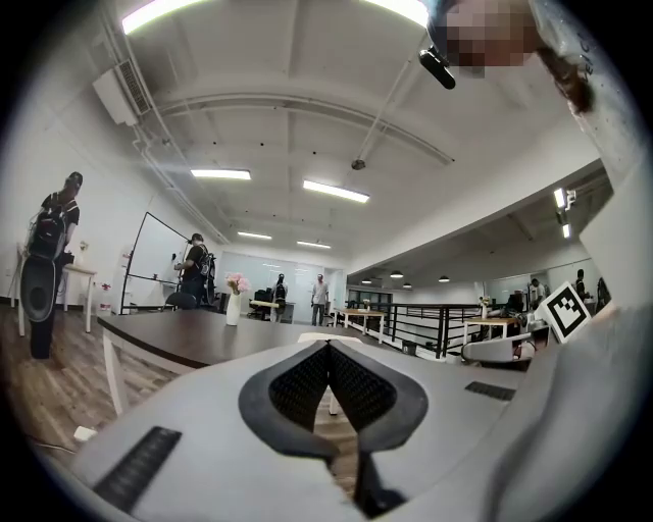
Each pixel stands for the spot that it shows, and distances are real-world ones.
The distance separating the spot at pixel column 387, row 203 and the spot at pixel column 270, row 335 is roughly 4.41 meters.
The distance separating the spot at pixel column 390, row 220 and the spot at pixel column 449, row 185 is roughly 2.01 meters.
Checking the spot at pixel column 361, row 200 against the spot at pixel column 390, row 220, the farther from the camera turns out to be the spot at pixel column 390, row 220.
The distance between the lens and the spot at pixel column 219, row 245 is 5.65 meters.
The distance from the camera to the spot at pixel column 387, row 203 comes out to 4.10 meters.
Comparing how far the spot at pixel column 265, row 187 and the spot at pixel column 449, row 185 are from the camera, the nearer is the spot at pixel column 449, row 185.
